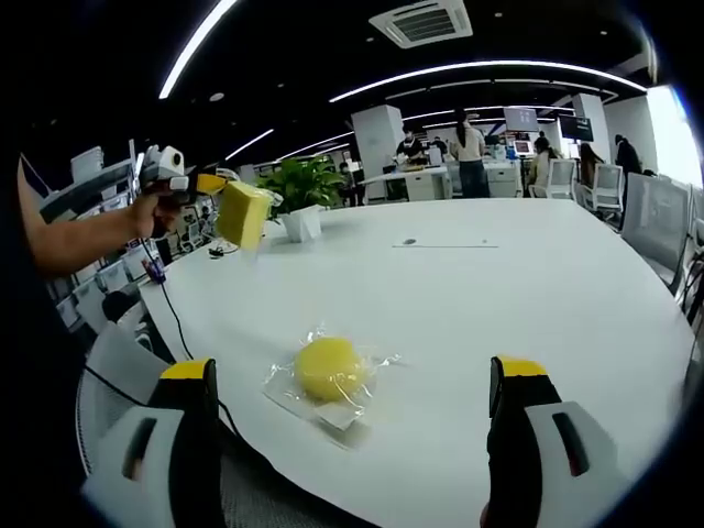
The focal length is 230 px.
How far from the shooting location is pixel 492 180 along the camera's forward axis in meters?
2.474

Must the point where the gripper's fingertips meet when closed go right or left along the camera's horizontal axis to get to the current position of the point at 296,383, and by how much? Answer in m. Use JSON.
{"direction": "left", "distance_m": 0.085}

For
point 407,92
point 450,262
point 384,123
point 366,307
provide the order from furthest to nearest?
1. point 384,123
2. point 407,92
3. point 450,262
4. point 366,307

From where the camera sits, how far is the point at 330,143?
18.361 ft

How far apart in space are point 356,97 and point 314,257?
193.33 inches

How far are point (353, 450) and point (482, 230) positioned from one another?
0.692 m

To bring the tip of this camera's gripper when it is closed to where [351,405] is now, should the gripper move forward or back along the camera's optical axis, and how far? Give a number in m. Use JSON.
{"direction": "forward", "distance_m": 0.089}

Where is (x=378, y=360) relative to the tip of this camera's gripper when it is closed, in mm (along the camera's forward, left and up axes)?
(151, -21, -73)

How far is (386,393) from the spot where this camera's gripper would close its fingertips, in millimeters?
137

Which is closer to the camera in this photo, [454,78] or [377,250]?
[377,250]

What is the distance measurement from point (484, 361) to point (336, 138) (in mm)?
6271

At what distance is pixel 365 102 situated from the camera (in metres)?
4.502

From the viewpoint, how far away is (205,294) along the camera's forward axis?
24.66 inches

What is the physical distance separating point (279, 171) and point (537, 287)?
86.8 centimetres

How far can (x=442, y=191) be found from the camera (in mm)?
3191

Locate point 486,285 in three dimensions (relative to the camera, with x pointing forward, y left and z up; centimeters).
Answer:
(37.6, -24.5, -4.6)

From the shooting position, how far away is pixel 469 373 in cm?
21.9

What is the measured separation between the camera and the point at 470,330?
0.285 meters

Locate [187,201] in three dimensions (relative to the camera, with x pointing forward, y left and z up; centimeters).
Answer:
(30.2, 27.3, 9.7)

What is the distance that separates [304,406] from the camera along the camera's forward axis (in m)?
0.226

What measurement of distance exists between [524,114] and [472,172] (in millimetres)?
1336

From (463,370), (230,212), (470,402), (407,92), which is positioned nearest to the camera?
(470,402)

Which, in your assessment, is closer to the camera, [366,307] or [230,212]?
[230,212]

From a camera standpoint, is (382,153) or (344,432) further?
(382,153)

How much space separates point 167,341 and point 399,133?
5.845 metres

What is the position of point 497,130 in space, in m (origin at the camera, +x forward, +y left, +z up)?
(4.912, -4.119, 3.725)

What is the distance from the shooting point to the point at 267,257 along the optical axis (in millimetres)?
843
